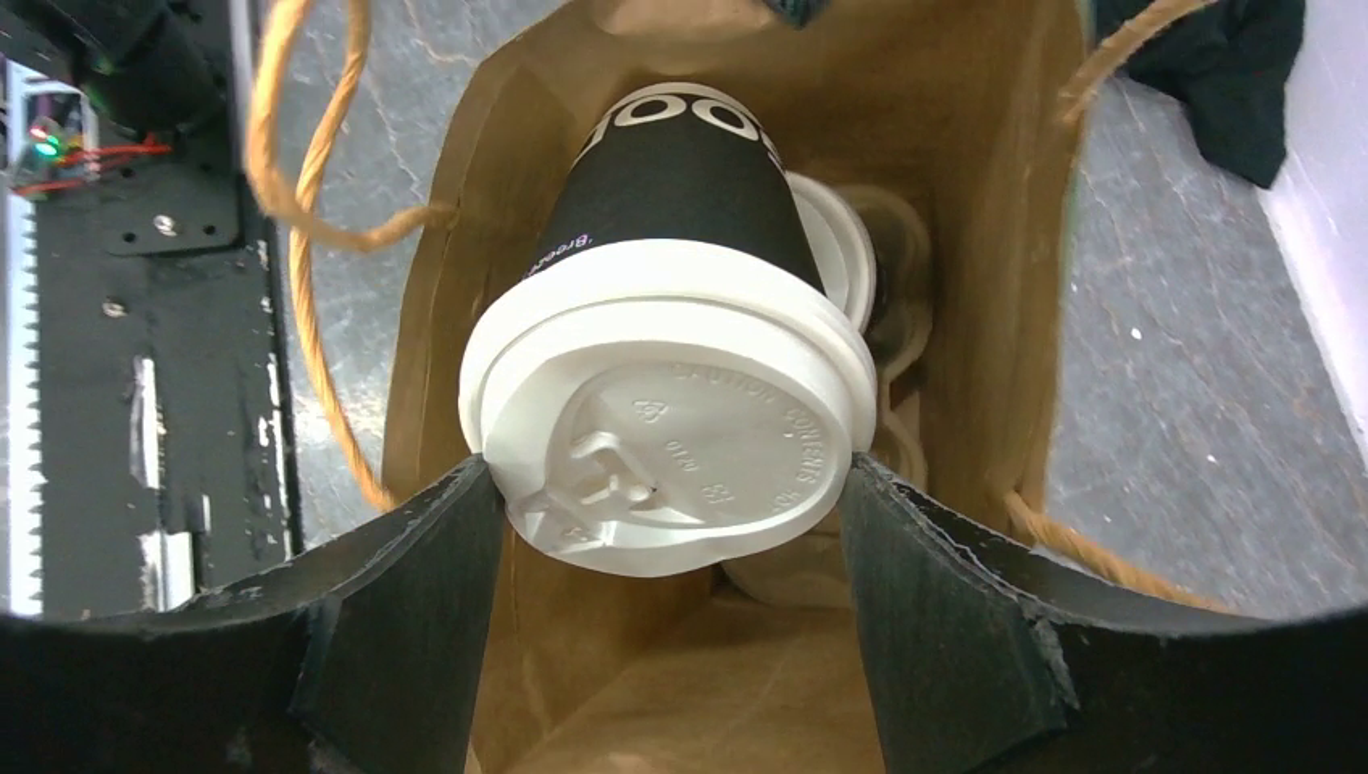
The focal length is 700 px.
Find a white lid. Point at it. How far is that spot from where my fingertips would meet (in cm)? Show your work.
Where the fingertips would meet: at (673, 468), depth ≈ 15.0 cm
White lid: at (671, 387), depth ≈ 12.7 cm
Forward = object depth - fingertip depth = 12.7 - 15.0 = -2.3 cm
Right of the fingertips ≈ 0.0 cm
Down from the fingertips ≈ -1.7 cm
Distance = sqrt(forward^2 + right^2 + down^2) = sqrt((-2.3)^2 + 0.0^2 + (-1.7)^2) = 2.9 cm
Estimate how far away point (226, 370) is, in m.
0.38
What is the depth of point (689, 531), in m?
0.15
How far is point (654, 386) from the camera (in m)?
0.13
